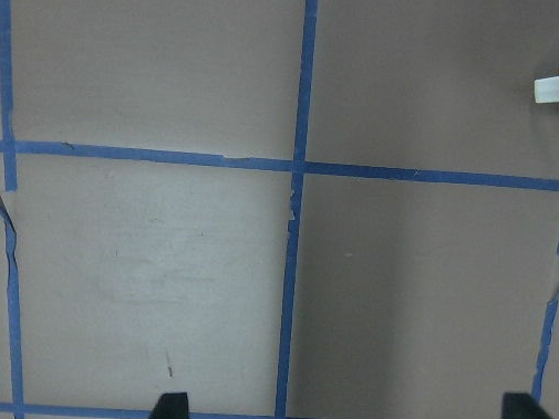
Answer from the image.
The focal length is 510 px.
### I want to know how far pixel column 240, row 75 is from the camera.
About 420 millimeters.

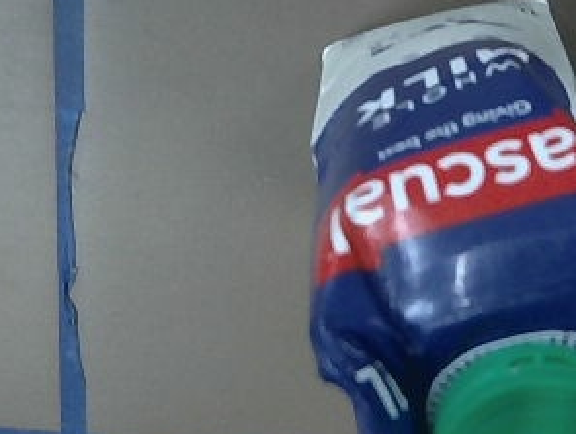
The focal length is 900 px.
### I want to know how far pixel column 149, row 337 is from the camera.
About 352 millimeters.

